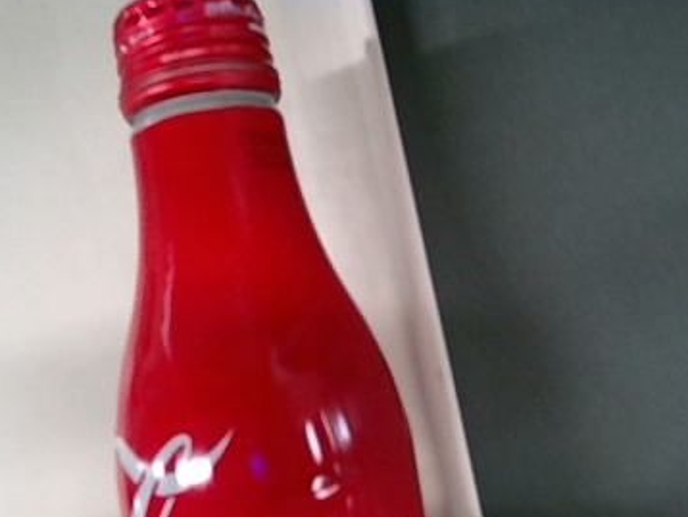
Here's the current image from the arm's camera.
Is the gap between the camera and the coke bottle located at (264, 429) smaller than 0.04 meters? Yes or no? no
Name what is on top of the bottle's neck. A red screw cap.
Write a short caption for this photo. A shiny red bottle with a screw cap is seen up close against a pale surface.
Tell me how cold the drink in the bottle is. Can't tell its temperature from a photo.
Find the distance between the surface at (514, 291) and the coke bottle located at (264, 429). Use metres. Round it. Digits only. 0.09
